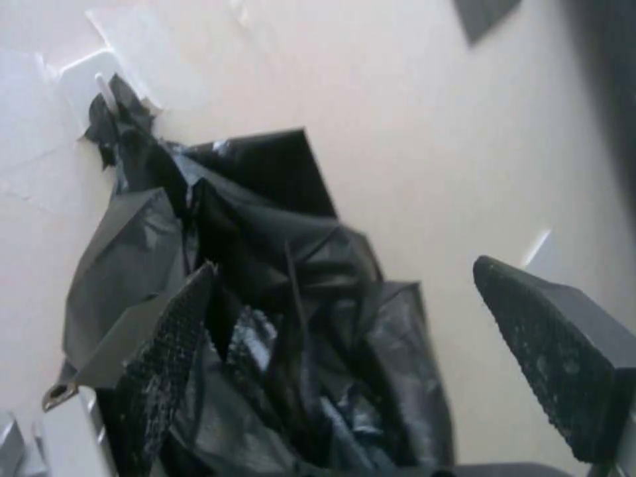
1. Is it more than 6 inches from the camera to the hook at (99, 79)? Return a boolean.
True
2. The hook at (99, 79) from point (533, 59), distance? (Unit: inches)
Roughly 17 inches
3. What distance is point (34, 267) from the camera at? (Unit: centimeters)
Roughly 24 centimeters
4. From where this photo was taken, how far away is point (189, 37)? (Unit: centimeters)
Roughly 28 centimeters
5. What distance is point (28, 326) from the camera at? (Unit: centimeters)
Roughly 24 centimeters
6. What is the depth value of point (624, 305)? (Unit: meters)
Roughly 0.45 meters
